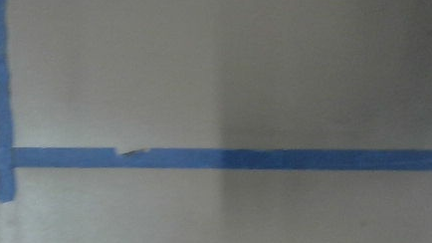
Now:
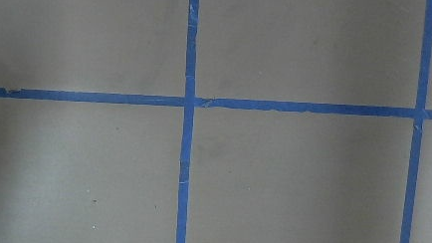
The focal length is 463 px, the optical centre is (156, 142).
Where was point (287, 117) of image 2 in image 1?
out of view
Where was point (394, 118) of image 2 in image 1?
out of view
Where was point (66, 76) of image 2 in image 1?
[246, 116]
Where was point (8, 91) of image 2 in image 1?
[121, 153]
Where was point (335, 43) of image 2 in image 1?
out of view
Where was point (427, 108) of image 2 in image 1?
out of view
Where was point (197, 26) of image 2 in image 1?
out of view
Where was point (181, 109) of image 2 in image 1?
out of view
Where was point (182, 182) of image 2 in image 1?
out of view
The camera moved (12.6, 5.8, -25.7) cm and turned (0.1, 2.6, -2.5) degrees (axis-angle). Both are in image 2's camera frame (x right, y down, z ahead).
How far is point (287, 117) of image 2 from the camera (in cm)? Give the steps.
In image 1: out of view, so can't triangulate
Depth: about 48.1 cm
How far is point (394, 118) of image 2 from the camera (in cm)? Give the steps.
In image 1: out of view, so can't triangulate
Depth: about 48.0 cm
